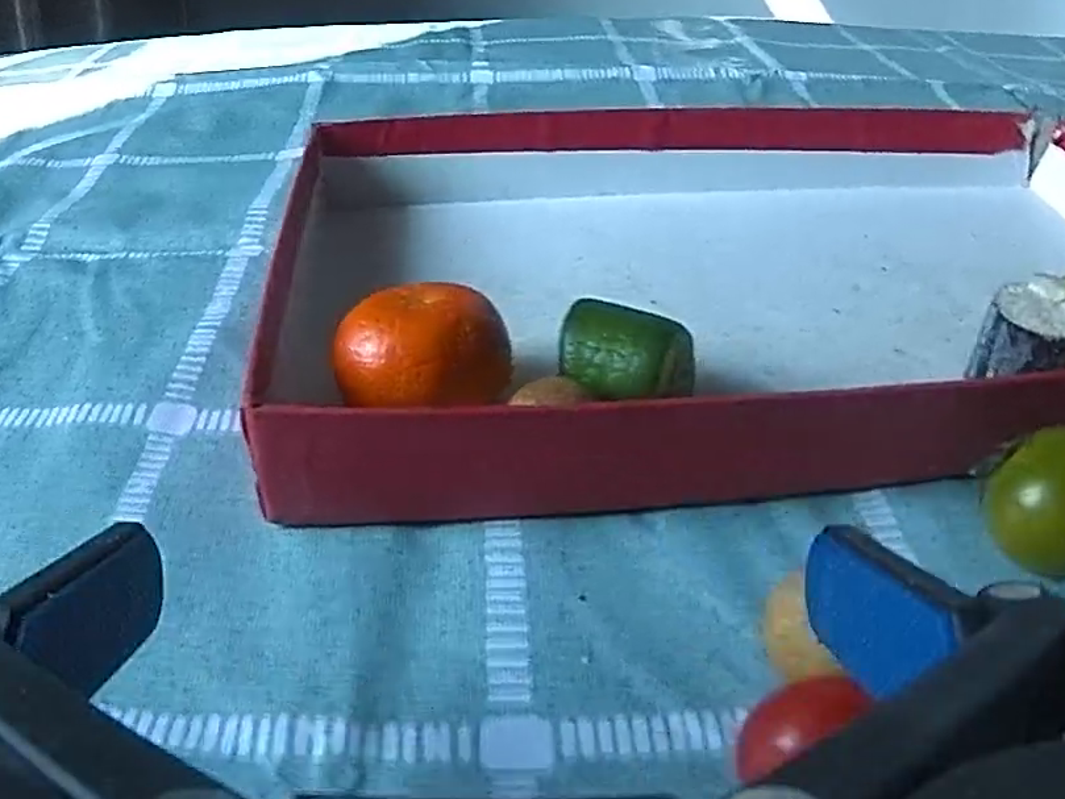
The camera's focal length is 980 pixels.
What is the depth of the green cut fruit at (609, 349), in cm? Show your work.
Real span ≈ 3.3 cm
Edge pixels: (558, 349), (693, 349)
Span in pixels = 693 - 558 = 135 px
Distance = focal length * real span / span in pixels = 980 * 3.3 / 135 = 24.0 cm
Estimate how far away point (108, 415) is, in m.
0.256
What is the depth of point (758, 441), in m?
0.211
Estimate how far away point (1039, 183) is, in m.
0.384
